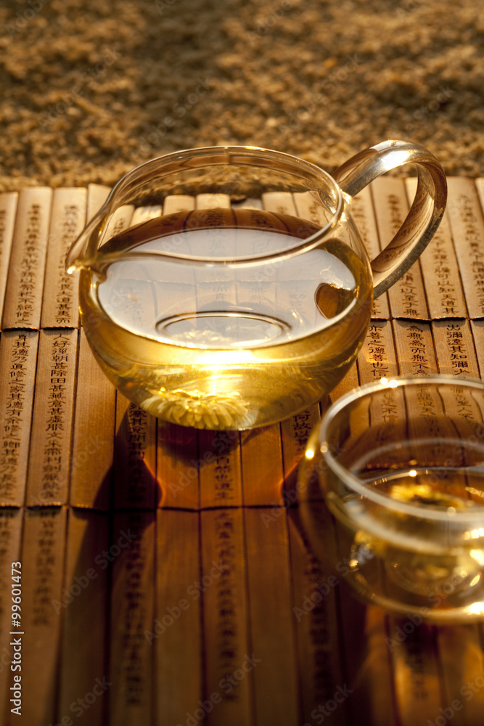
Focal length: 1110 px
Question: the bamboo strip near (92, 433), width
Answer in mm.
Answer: 13 mm

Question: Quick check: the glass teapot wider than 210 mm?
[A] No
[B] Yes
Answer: [A] No

